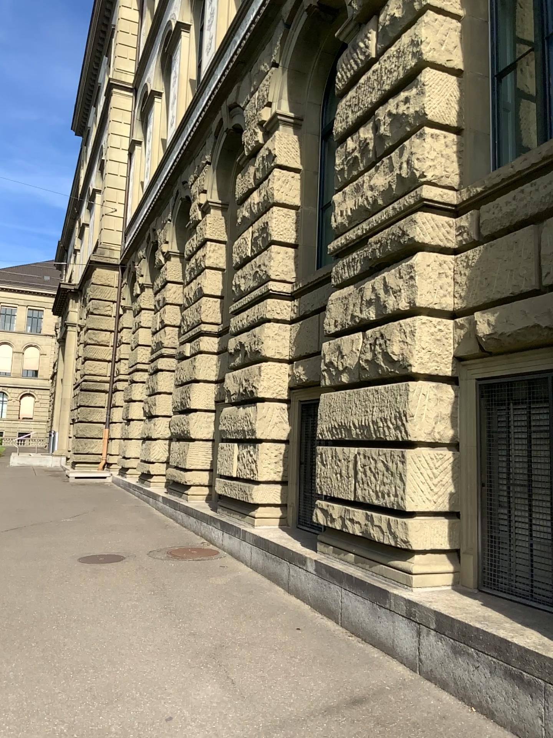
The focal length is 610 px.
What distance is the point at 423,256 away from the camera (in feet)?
15.7

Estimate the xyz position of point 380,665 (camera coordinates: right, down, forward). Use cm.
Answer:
(70, 203, 408)

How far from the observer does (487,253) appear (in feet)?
14.8

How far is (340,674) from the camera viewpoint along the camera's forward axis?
3.95 m

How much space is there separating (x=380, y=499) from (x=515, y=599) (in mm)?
1177

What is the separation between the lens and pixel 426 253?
188 inches

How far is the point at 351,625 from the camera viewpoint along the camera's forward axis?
470cm

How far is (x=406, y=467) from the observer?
4613 mm

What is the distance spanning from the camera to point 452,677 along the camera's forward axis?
3.66 meters

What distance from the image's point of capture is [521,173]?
431cm

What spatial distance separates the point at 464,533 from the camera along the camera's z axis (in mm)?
4543

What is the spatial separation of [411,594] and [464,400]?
1466 millimetres

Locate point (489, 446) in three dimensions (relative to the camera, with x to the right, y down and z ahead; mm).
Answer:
(1586, 635, 4539)

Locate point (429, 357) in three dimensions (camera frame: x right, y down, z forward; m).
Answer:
(1.15, -0.03, 4.61)
